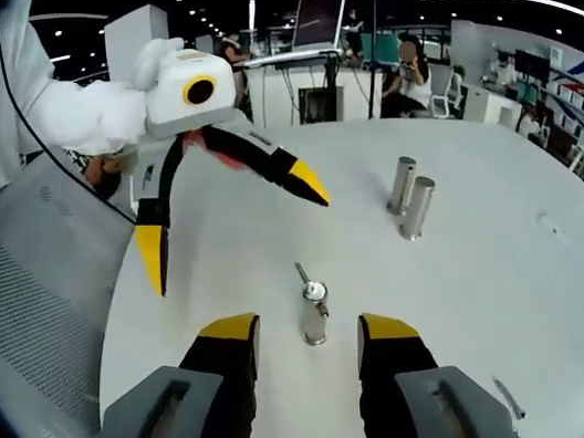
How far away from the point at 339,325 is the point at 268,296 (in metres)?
0.06

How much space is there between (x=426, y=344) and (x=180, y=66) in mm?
270

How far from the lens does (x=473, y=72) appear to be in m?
2.92

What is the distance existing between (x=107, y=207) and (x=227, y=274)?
0.655 feet

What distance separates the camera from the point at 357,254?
0.21 m

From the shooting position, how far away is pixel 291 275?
0.660ft

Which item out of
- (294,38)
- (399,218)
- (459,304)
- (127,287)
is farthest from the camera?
(294,38)

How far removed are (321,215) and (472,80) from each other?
531.7cm

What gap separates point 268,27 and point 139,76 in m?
5.18

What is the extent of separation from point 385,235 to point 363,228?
0.98 inches

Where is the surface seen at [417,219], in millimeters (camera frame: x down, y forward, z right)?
(1, 205, 122)

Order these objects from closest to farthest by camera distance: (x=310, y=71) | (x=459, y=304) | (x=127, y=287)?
(x=459, y=304) < (x=127, y=287) < (x=310, y=71)

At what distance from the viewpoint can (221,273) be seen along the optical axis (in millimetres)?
207

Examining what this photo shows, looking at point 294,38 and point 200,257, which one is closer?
point 200,257

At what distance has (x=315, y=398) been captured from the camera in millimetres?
119

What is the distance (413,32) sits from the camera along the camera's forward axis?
326.5 centimetres

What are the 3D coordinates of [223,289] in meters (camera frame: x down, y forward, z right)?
(0.062, 0.193, -0.060)

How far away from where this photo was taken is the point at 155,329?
0.524 feet

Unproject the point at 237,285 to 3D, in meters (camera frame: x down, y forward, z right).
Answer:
(0.059, 0.196, -0.048)

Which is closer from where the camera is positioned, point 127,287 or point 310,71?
point 127,287

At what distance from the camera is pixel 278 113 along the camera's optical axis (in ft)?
6.37

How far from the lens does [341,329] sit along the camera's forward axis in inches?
6.22
